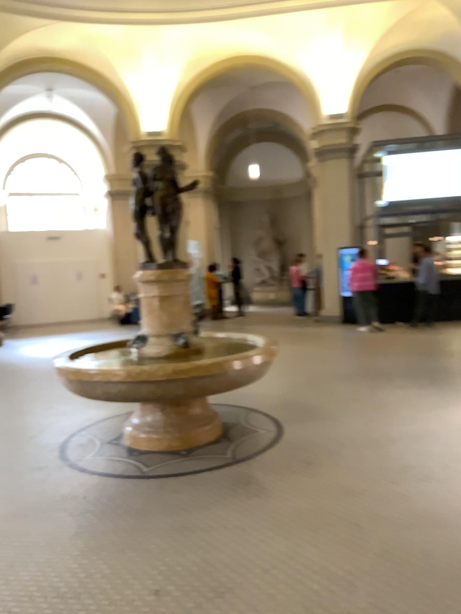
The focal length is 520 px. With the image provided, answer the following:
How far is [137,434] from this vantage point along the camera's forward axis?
4305mm

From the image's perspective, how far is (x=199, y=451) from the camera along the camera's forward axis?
13.6ft

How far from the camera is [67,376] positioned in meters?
3.96

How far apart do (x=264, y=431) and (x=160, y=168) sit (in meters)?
2.47

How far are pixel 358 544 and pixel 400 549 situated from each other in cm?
21

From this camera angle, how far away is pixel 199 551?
2701mm

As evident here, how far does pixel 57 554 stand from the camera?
9.06 feet

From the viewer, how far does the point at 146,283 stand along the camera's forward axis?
14.6ft

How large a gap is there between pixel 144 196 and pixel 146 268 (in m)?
0.62

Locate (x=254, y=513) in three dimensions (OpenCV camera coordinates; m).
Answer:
(0.14, 1.24, 3.09)

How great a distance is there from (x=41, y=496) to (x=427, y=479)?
2585mm

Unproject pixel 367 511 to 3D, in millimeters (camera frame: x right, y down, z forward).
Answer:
(795, 1205, 3031)

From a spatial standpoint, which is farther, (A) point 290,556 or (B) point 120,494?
(B) point 120,494

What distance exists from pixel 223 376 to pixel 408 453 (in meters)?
1.50

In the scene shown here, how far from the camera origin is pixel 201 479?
3.61 metres

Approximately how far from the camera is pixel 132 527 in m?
2.99

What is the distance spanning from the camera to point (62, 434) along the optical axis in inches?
189

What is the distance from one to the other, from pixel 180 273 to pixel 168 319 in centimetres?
41

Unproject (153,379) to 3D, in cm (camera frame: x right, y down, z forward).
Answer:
(-55, 53, 369)
